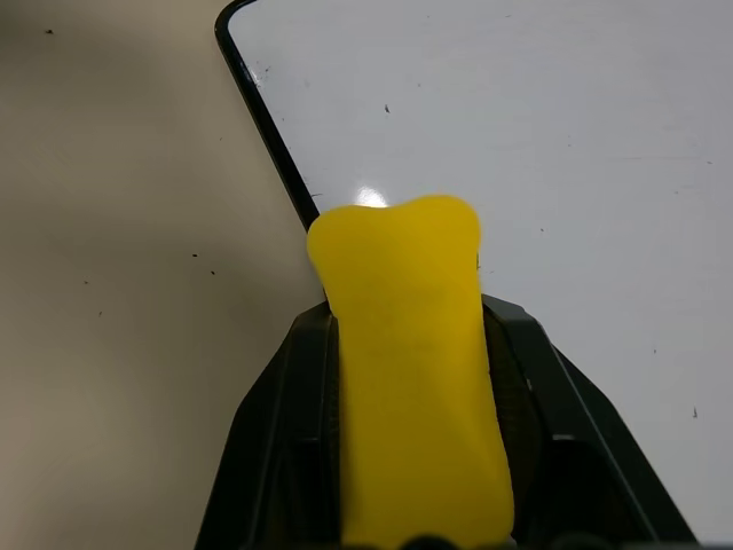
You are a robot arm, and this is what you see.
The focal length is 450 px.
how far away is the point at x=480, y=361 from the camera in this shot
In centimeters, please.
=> Somewhere near 7.8 centimeters.
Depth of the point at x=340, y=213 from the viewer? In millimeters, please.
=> The point at x=340, y=213 sits about 90 millimeters away.
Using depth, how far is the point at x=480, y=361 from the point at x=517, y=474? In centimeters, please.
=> Somewhere around 1.9 centimeters.
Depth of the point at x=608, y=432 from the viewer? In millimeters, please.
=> The depth is 61 millimeters.
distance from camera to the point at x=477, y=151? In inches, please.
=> 4.5 inches or so.
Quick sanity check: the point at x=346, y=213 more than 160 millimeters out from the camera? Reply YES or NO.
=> NO
